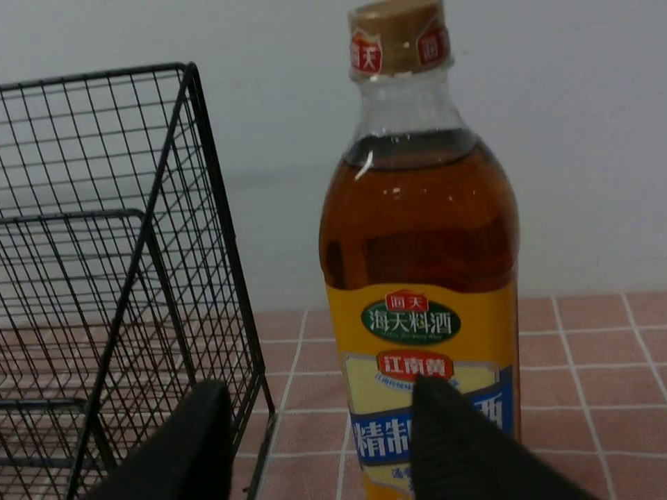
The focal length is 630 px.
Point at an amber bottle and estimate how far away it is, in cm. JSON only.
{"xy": [421, 277], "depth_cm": 25.1}
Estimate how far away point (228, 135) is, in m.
0.477
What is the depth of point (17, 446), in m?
0.465
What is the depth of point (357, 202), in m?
0.244
